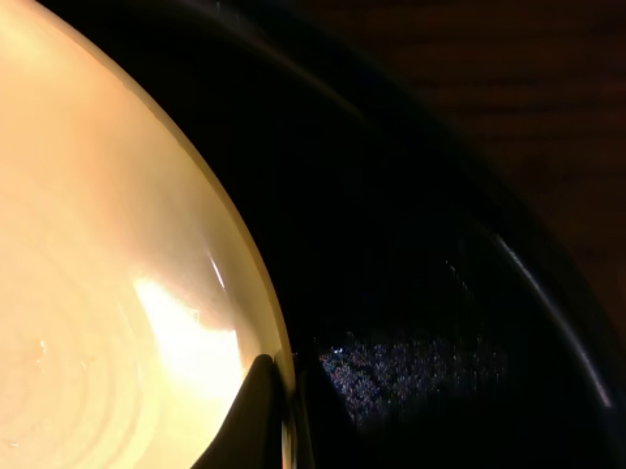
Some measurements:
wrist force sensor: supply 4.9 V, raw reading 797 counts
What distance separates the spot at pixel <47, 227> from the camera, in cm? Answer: The spot at pixel <47, 227> sits about 9.7 centimeters away.
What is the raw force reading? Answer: The raw force reading is 797 counts.
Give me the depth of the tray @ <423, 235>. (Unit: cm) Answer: It's about 9.8 centimeters away.
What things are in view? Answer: A pale round dish, a shiny black surface with a curved rim, dark gripper tips and a brown wooden surface
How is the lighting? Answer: It is dim overall, with a bright warm glare on the pale dish and deep shadows elsewhere.
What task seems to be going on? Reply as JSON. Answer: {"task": "gripping a pale round dish by its rim"}
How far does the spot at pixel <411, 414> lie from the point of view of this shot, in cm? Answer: I'd estimate 11.4 centimeters.
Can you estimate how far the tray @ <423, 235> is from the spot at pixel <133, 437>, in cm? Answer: 9.3 centimeters
